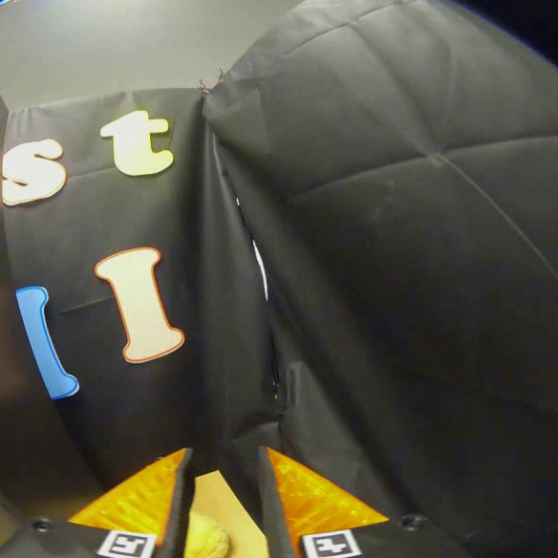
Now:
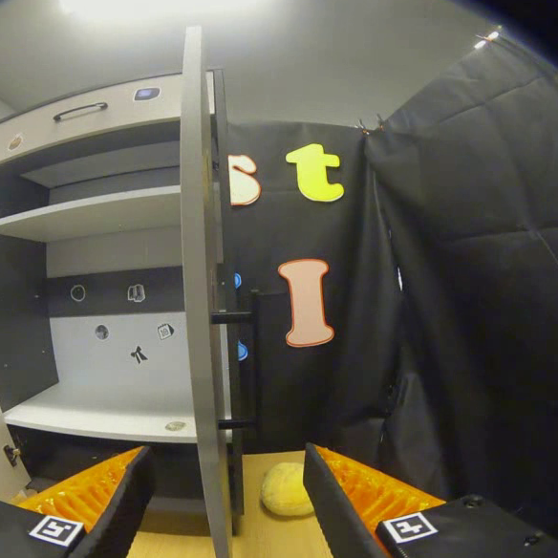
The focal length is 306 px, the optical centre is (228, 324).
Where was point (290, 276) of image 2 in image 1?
[112, 276]
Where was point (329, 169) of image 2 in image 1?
[154, 136]
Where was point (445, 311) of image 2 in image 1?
[321, 284]
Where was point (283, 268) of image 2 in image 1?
[101, 268]
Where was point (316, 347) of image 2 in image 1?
[165, 357]
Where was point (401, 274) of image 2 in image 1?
[258, 246]
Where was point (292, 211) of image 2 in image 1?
[108, 194]
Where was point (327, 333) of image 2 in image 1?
[175, 338]
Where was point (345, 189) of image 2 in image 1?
[175, 156]
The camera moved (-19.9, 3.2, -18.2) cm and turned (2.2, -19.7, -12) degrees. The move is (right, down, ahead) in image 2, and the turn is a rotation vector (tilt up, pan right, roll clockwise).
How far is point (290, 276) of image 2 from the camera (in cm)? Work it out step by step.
Match in image 1: (112, 276)
Lens distortion: too large to triangulate
Estimated depth ≈ 96.9 cm
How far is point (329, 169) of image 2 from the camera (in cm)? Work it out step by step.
Match in image 1: (154, 136)
Lens distortion: too large to triangulate
Estimated depth ≈ 96.9 cm
